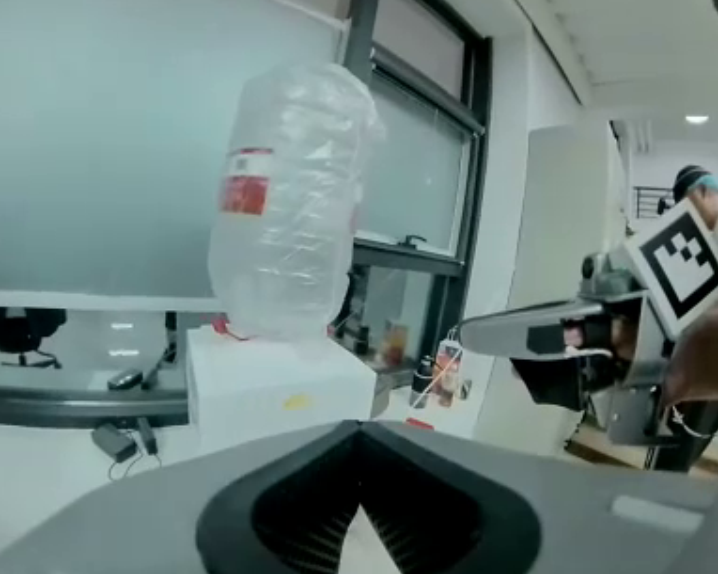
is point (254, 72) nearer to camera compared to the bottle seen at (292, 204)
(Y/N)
N.
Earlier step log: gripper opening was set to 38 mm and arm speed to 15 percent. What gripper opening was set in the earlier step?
38 mm
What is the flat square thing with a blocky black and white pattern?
A fiducial marker tag
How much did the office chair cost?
The photo doesn't show what the chair cost, so I can't tell.
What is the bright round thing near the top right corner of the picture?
A ceiling light
